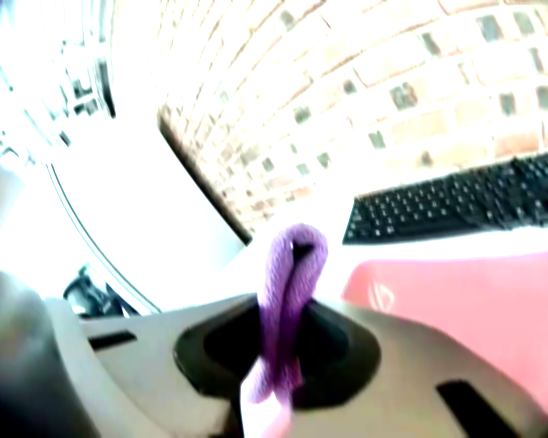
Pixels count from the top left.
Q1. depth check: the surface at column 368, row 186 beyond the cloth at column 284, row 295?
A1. Yes

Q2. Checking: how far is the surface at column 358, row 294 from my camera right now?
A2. About 17 centimeters

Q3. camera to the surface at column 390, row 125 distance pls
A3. About 20 centimeters

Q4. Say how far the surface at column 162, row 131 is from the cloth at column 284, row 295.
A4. About 105 centimeters

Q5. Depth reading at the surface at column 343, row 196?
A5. About 36 centimeters

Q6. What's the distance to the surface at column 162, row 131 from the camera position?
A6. About 71 centimeters

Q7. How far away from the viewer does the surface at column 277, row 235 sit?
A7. About 7 centimeters

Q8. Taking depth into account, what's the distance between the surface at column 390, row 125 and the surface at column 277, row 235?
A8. About 30 centimeters

